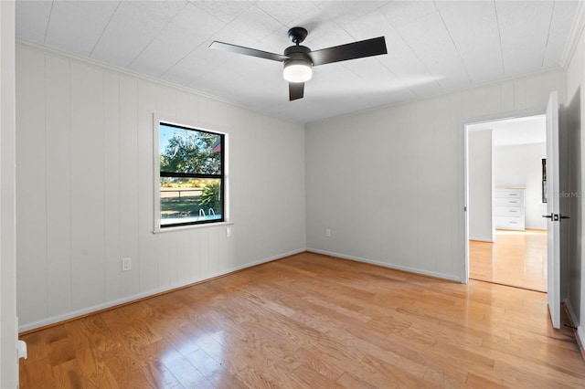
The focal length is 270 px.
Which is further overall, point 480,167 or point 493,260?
point 480,167

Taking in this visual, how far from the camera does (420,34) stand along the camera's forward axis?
7.08ft

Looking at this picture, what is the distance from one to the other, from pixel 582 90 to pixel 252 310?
3.26m

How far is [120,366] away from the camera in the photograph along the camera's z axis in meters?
1.82

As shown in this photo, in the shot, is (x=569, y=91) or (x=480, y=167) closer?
(x=569, y=91)

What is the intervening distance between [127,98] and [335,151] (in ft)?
9.96

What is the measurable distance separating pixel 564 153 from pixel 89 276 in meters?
4.71

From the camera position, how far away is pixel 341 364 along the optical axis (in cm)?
182

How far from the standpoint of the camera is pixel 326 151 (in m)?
4.72

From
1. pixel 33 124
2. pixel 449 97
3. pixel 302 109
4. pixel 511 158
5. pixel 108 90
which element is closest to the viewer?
pixel 33 124

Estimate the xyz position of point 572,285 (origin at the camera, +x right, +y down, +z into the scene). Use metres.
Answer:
(2.57, 0.83, 2.49)

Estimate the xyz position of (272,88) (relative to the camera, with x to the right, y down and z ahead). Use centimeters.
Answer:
(-24, -128, 325)

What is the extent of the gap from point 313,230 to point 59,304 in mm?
3557

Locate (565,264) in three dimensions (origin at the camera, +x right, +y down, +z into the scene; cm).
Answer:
(270, 69, 269)

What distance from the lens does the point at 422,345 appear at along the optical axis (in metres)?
2.03

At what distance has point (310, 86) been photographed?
10.6 feet

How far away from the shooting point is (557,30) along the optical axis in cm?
209

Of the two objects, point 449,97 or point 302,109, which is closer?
point 449,97

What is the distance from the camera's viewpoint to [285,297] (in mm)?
2953

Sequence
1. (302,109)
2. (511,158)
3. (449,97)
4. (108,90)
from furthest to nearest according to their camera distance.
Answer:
(511,158) > (302,109) > (449,97) > (108,90)

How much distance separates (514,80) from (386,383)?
10.9 feet

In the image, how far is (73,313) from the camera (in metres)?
2.46

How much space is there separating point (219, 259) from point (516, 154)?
329 inches
